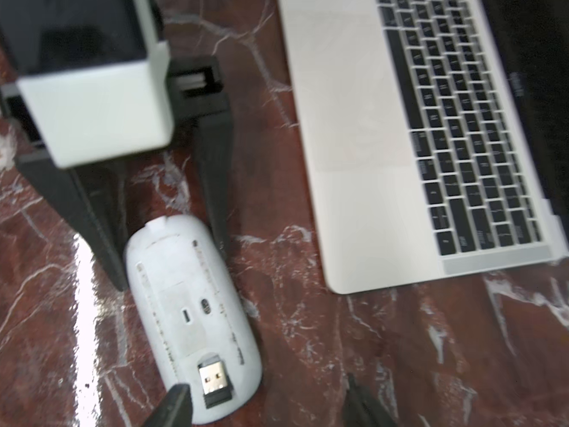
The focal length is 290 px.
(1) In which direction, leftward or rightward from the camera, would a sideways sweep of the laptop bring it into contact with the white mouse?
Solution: leftward
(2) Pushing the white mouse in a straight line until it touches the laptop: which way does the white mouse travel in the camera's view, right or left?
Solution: right
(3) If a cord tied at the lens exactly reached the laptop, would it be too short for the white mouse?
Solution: no
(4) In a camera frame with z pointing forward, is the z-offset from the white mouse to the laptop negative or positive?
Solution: positive
